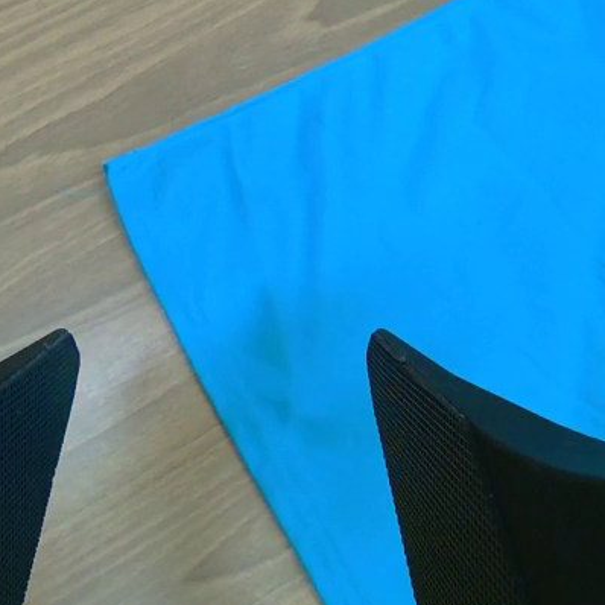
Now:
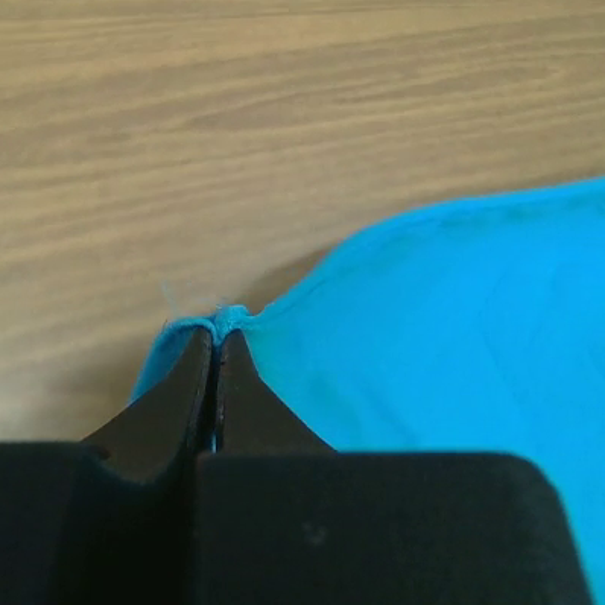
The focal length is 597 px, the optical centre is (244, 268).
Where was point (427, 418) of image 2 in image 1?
[340, 108]
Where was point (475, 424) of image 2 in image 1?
[382, 105]
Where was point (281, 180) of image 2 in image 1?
out of view
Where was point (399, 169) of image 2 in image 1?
out of view
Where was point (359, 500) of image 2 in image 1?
on the gripper
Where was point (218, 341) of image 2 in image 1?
on the gripper
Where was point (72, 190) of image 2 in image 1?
[17, 10]
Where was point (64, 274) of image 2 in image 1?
[28, 71]
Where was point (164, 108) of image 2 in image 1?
out of view
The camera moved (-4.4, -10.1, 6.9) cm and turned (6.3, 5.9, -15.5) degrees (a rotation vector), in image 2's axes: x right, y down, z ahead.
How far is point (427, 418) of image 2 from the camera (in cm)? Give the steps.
In image 1: (340, 108)
Lens distortion: small
Corrected for the turn = (340, 108) rotated by (-6.3, -5.9, 15.5) degrees = (306, 200)
Disparity in y = 200 − 418 = -218 px
Pixels from centre = 200 − 268 = -68 px
Depth = (focal length × move down − pixels from centre × move ahead) ÷ disparity = (597 × (-10.1) − (-68) × 6.9) ÷ (-218) = (-6029.7 − (-469.2)) ÷ (-218) = -5560.5 ÷ (-218) = 25.5 cm
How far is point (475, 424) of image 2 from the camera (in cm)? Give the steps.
In image 1: (382, 105)
Lens distortion: small
Corrected for the turn = (382, 105) rotated by (-6.3, -5.9, 15.5) degrees = (345, 208)
Disparity in y = 208 − 424 = -216 px
Pixels from centre = 208 − 268 = -60 px
Depth = (focal length × move down − pixels from centre × move ahead) ÷ disparity = (597 × (-10.1) − (-60) × 6.9) ÷ (-216) = (-6029.7 − (-414)) ÷ (-216) = -5615.7 ÷ (-216) = 26.0 cm
